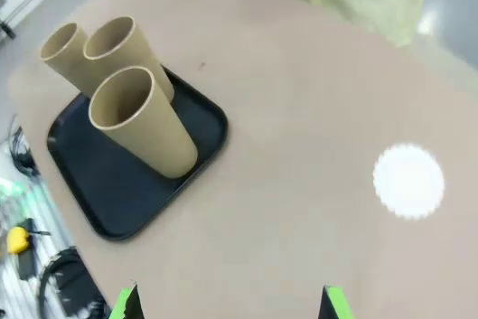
| the cup near (132, 126) span across (metres) | 0.075 |
| depth at the cup near (132, 126) (metres) | 0.329 |
